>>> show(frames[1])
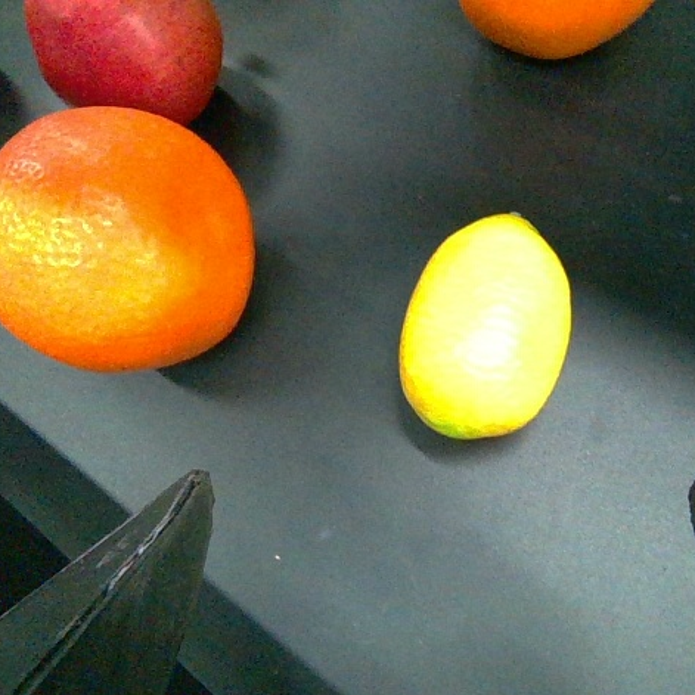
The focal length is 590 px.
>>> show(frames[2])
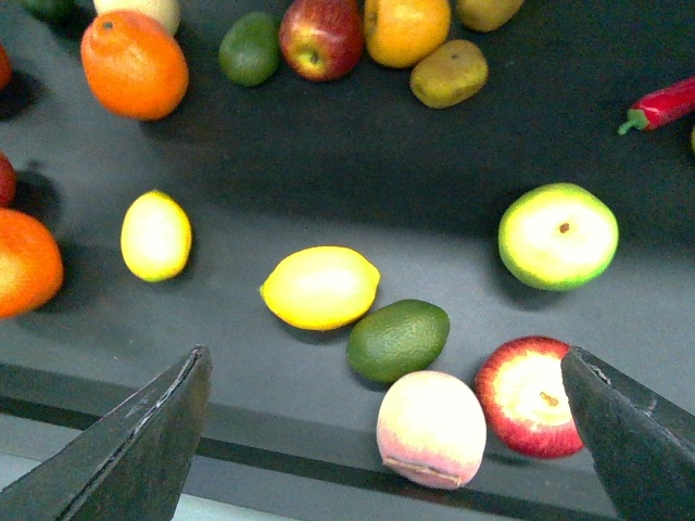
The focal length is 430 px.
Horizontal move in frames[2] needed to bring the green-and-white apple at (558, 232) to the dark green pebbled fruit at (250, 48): left.
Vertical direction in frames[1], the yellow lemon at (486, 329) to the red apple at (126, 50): up.
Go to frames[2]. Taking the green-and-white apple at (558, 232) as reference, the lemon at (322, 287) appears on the left side in the photo.
